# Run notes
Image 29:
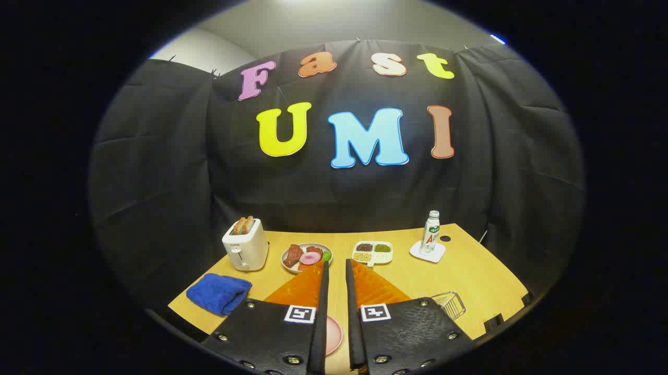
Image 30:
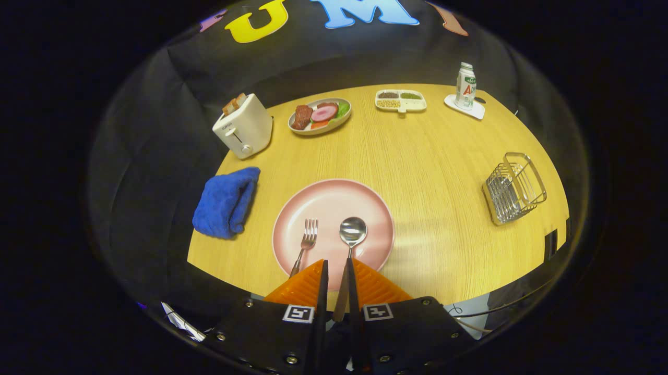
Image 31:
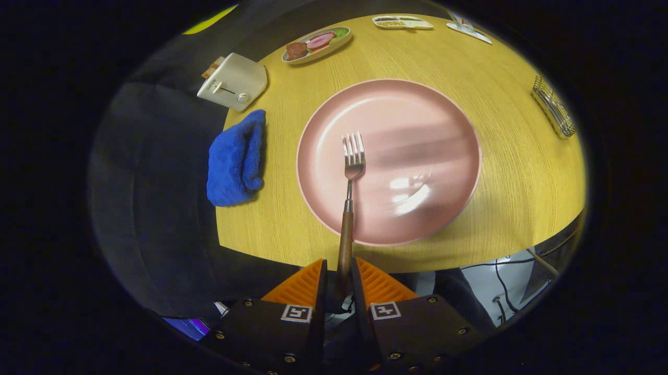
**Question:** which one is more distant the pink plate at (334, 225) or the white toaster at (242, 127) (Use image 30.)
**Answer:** The white toaster

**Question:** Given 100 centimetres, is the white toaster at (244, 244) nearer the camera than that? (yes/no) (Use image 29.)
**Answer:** Yes

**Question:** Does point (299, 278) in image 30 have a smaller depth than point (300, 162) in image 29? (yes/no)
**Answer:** Yes

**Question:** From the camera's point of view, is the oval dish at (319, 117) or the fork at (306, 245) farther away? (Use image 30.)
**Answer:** The oval dish

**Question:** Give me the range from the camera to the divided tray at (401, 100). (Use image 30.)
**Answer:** 42.7 centimetres

